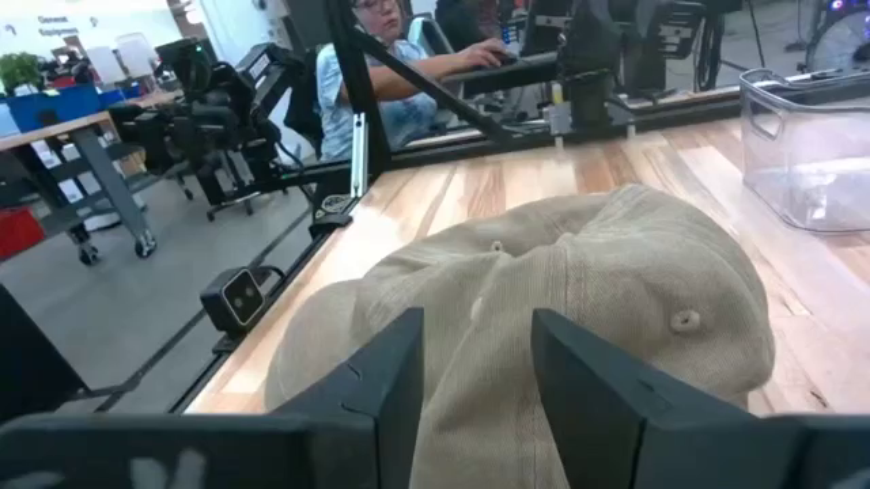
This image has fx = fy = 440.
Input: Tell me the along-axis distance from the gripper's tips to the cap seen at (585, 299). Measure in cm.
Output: I'd say 3.4 cm.
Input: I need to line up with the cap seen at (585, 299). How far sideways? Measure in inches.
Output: I'd say 1.5 in to the right.
